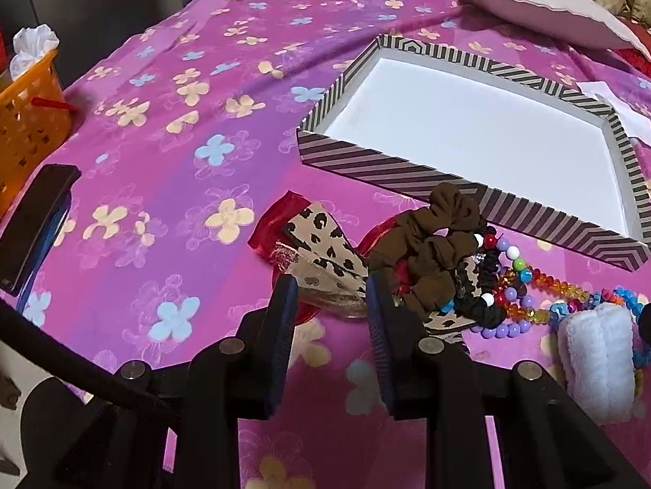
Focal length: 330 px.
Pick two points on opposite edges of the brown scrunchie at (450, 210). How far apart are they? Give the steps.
True size ~ 4.5 cm
Edge pixels: (395, 218), (457, 265)
Size in the image = sqrt((457 - 395)**2 + (265 - 218)**2) = 78 px
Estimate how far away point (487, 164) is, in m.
0.281
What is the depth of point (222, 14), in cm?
55.4
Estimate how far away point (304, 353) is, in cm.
18.3
